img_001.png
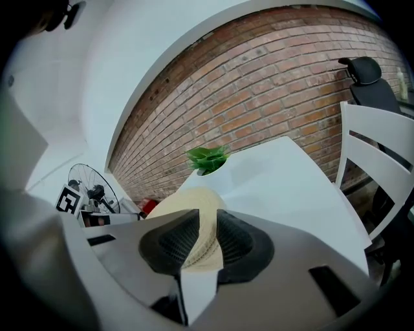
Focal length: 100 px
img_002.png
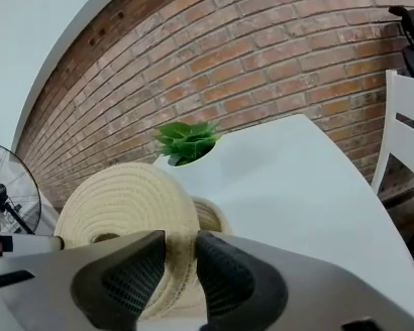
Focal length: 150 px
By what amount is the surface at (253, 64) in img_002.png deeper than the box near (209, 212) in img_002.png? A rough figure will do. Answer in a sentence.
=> The surface at (253, 64) in img_002.png sits deeper in the scene than the box near (209, 212) in img_002.png, by 11 inches.
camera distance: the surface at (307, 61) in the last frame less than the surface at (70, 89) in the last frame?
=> Yes
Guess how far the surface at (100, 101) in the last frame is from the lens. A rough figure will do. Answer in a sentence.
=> The range from the camera to the surface at (100, 101) in the last frame is 25 inches.
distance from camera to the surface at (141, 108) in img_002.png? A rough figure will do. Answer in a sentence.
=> The camera is separated from the surface at (141, 108) in img_002.png by 24 inches.
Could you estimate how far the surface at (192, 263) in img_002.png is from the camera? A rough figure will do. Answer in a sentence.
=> Seen from the camera, the surface at (192, 263) in img_002.png lies at a depth of 4 inches.
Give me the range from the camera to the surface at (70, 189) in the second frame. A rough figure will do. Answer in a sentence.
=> The range from the camera to the surface at (70, 189) in the second frame is 46 inches.
